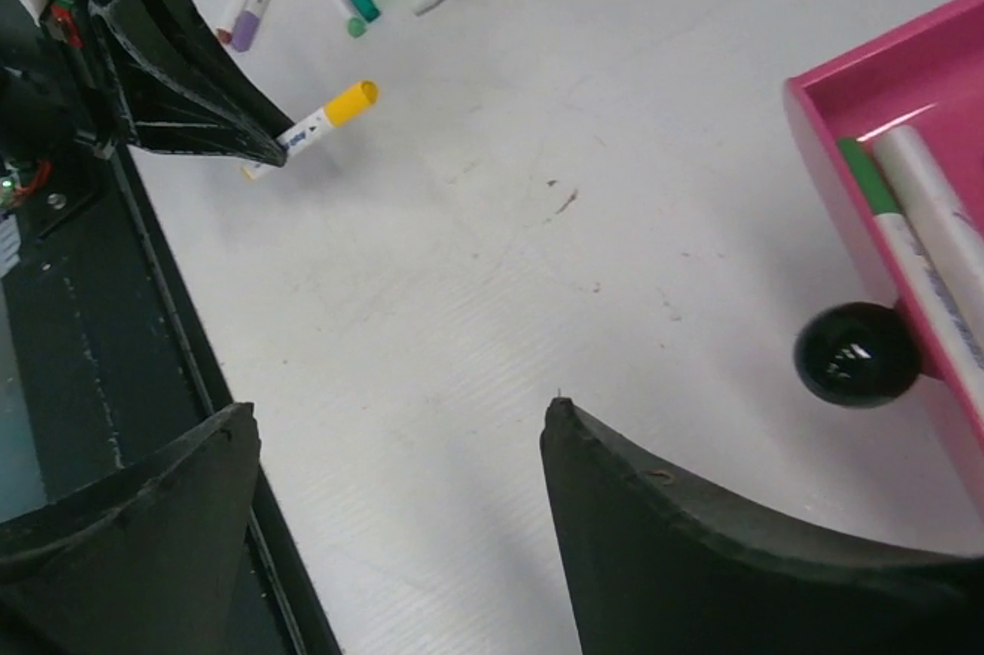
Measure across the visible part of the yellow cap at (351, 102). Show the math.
Physical span ≈ 2.8 cm
Opposite edges: (329, 118), (376, 86)
Apparent span = √((376 − 329)² + (118 − 86)²) = 57 px
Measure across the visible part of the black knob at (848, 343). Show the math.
Physical span ≈ 2.8 cm
Opposite edges: (832, 310), (879, 404)
Apparent span = √((879 − 832)² + (404 − 310)²) = 105 px
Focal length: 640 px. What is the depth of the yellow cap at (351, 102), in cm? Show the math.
Depth = focal length × physical span ÷ apparent span = 640 × 2.8 ÷ 57 = 31.4 cm
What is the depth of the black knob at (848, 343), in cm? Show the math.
Depth = focal length × physical span ÷ apparent span = 640 × 2.8 ÷ 105 = 17.1 cm
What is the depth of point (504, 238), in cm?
36.7
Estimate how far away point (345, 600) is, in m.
0.333
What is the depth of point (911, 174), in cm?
19.2
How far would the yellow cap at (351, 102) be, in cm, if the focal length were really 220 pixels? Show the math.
Depth = focal length × physical span ÷ apparent span = 220 × 2.8 ÷ 57 = 10.8 cm
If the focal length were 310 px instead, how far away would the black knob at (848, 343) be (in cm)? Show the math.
Depth = focal length × physical span ÷ apparent span = 310 × 2.8 ÷ 105 = 8.3 cm
